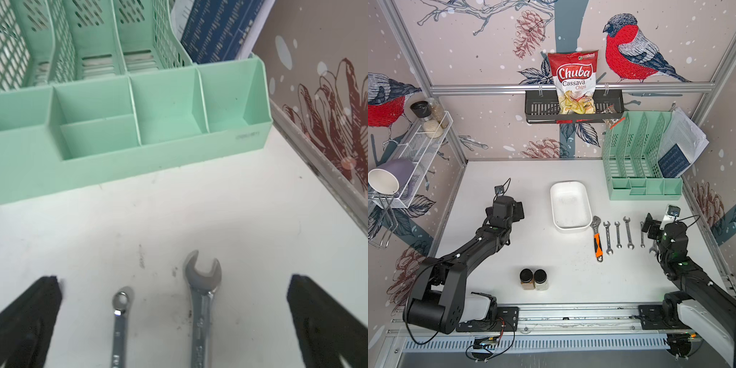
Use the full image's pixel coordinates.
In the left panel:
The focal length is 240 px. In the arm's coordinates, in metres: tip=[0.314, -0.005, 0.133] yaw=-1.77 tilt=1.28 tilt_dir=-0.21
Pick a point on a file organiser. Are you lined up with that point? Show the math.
File organiser: at (109, 167)
Going straight down, the gripper lands at: (165, 352)
Error right in the image ≈ -0.066 m
Error up in the image ≈ 0.149 m
Image right, in the arm's axes = (cos(yaw), sin(yaw)) = (cos(-1.77), sin(-1.77)) = (-0.198, -0.980)
Image up, in the arm's axes = (-sin(yaw), cos(yaw)) = (0.980, -0.198)
Move = error right × image right + error up × image up = -0.066 × (-0.198, -0.980) + 0.149 × (0.980, -0.198) = (0.159, 0.035) m
Target = tip + move = (0.314, -0.005) + (0.159, 0.035) = (0.473, 0.030) m
Length of the move = √(0.159² + 0.035²) = 0.163 m
Lined up (within 0.02 m)? 0.163 ≥ 0.02, so no
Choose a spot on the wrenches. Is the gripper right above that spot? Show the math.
Wrenches: at (201, 307)
Going straight down, the gripper lands at: (165, 352)
Error right in the image ≈ 0.028 m
Error up in the image ≈ 0.027 m
Image right, in the arm's axes = (cos(yaw), sin(yaw)) = (cos(-1.77), sin(-1.77)) = (-0.198, -0.980)
Image up, in the arm's axes = (-sin(yaw), cos(yaw)) = (0.980, -0.198)
Move = error right × image right + error up × image up = 0.028 × (-0.198, -0.980) + 0.027 × (0.980, -0.198) = (0.021, -0.033) m
Target = tip + move = (0.314, -0.005) + (0.021, -0.033) = (0.335, -0.038) m
Length of the move = √(0.021² + (-0.033)²) = 0.039 m
Lined up (within 0.02 m)? 0.039 ≥ 0.02, so no
